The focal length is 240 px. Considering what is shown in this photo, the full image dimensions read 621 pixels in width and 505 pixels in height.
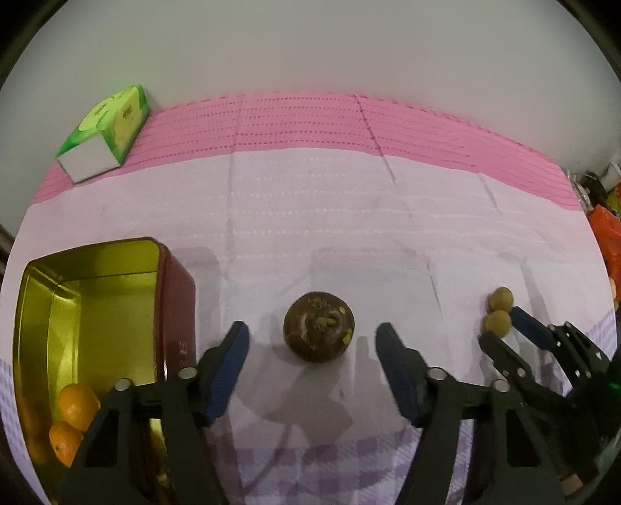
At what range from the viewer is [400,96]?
284 millimetres

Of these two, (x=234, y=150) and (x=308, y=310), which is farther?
(x=234, y=150)

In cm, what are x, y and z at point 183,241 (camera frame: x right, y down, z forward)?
(-9.8, -1.7, 16.5)

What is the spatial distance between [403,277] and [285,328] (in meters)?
0.094

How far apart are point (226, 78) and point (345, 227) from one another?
0.887ft

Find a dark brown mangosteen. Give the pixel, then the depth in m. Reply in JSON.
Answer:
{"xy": [318, 333], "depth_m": 0.124}

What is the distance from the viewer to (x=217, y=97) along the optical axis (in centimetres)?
26.2

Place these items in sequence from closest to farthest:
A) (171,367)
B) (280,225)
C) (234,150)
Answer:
(171,367) → (280,225) → (234,150)

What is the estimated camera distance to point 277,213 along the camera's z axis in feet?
0.597

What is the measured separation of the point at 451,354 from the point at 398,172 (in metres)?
0.175

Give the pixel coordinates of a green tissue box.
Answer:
[106,131]

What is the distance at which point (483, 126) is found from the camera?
0.312 meters

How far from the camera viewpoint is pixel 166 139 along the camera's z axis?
0.723 feet

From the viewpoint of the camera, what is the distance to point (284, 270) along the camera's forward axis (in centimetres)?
16.1

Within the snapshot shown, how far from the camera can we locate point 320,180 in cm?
20.2

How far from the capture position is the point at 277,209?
7.23 inches

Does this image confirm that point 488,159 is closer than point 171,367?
No

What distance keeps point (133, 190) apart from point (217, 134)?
10.8 centimetres

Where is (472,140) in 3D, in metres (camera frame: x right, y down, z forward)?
(0.257, -0.199, 0.283)
